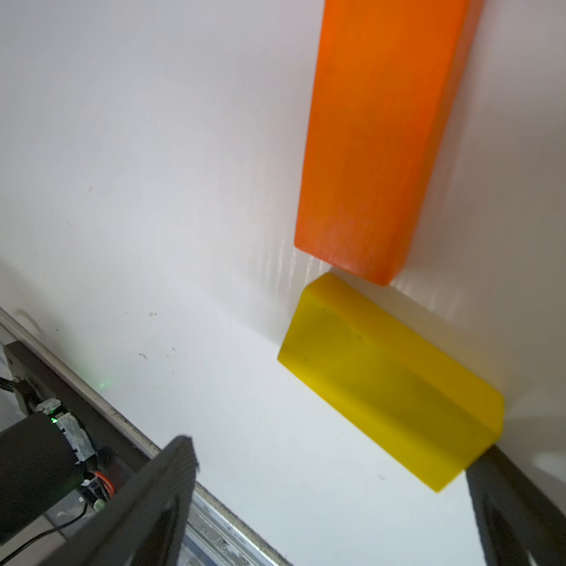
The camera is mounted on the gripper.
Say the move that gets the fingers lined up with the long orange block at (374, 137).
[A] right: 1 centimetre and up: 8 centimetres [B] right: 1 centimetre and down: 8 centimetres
[A]
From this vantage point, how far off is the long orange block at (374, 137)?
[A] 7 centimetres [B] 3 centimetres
[A]
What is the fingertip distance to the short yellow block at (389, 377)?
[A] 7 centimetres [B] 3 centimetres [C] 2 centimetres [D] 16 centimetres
[B]
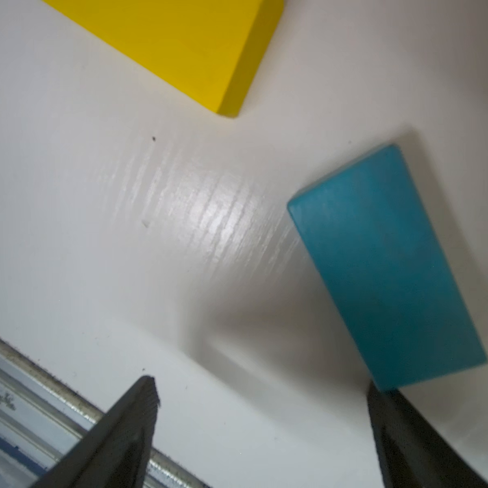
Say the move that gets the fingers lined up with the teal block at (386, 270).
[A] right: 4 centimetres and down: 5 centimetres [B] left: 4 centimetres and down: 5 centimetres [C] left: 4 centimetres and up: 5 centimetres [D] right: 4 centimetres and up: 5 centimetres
[D]
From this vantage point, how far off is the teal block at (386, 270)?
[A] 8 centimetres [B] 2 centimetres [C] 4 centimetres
[A]
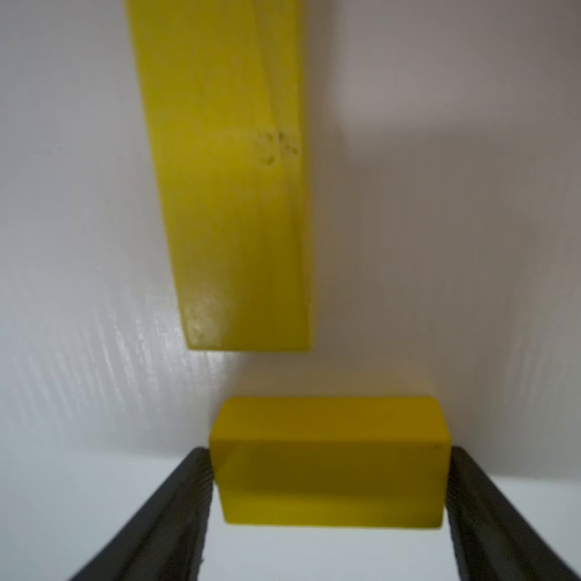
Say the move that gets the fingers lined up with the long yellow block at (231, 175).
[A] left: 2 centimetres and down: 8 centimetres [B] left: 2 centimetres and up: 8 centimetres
[B]
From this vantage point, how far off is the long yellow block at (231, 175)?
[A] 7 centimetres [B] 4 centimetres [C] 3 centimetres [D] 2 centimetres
[A]
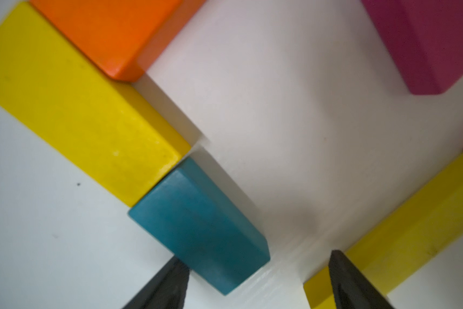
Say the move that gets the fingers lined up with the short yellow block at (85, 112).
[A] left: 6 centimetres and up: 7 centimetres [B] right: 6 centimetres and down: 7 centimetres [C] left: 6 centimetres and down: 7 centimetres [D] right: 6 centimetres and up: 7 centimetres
[A]
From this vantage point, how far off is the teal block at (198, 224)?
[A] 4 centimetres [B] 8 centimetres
[B]
